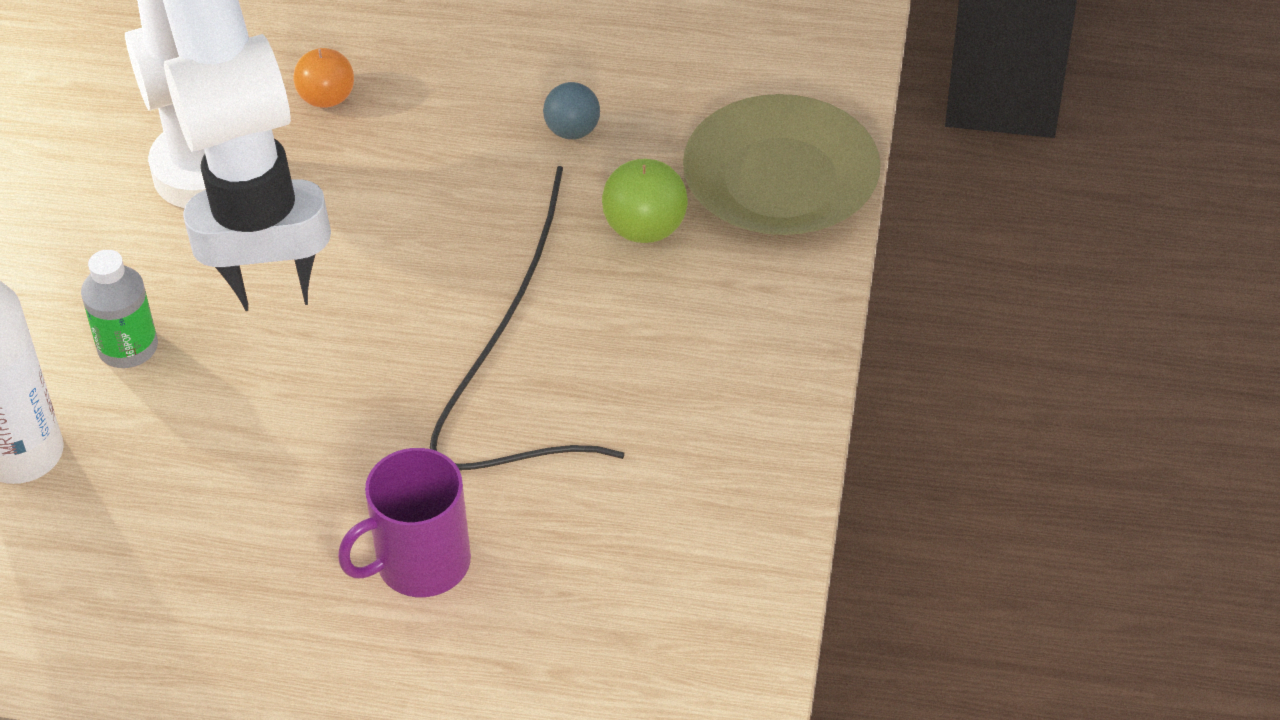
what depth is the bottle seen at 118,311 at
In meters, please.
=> 2.22 m
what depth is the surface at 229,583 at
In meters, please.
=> 2.12 m
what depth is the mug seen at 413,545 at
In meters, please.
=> 2.05 m
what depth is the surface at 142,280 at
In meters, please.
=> 2.24 m
